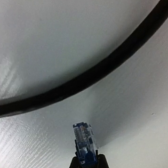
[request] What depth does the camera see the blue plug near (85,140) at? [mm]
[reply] Approximately 82 mm.
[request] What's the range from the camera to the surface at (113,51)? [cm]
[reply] 6.7 cm or so.
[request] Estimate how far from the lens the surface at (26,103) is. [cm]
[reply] That's 7.3 cm.
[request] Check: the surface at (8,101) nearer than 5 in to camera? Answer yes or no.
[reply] yes
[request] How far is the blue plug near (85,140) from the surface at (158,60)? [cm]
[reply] It comes to 5.6 cm.
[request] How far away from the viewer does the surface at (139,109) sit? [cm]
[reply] Around 8.9 cm.
